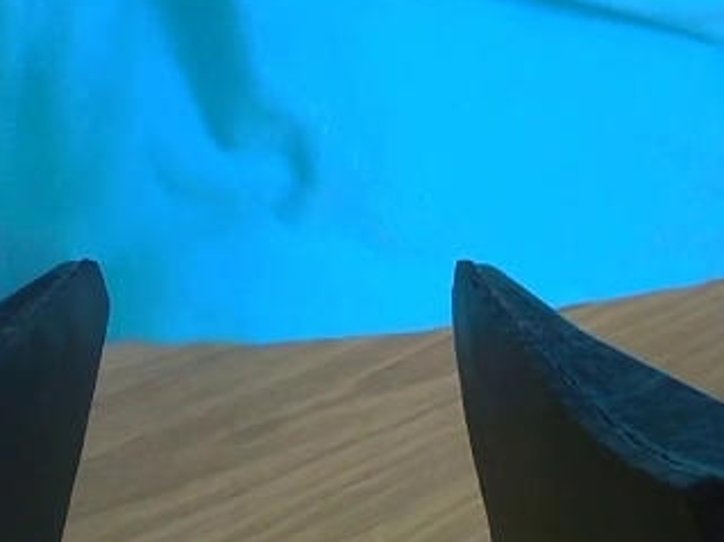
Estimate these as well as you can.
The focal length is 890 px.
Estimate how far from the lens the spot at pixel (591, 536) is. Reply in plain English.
The spot at pixel (591, 536) lies at roughly 8.4cm from the camera.
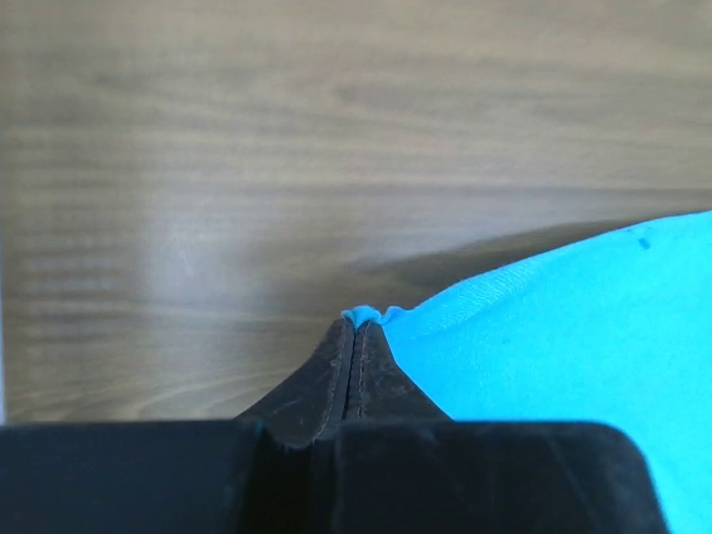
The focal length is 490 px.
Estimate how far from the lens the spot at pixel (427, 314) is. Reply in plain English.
The spot at pixel (427, 314) lies at roughly 23.7cm from the camera.
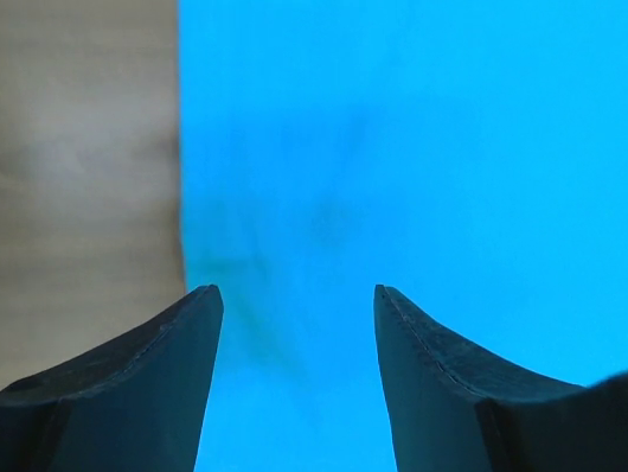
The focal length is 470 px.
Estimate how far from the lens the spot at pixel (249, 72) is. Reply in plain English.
The spot at pixel (249, 72) lies at roughly 20.6cm from the camera.
